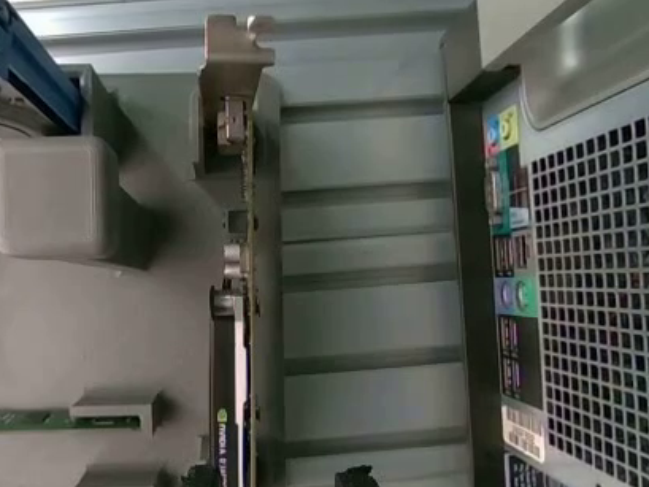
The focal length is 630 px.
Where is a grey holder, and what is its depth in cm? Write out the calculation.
Location: (61, 203)
Endpoints: (72, 137), (72, 260)
Size in pixels = 260 − 137 = 123 px
True size ≈ 3.0 cm
Distance from the camera = focal length × true size ÷ size in pixels = 630 × 3.0 ÷ 123 = 15.4 cm
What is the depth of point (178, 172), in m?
0.291
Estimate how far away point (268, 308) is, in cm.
29.1
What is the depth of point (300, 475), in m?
0.300
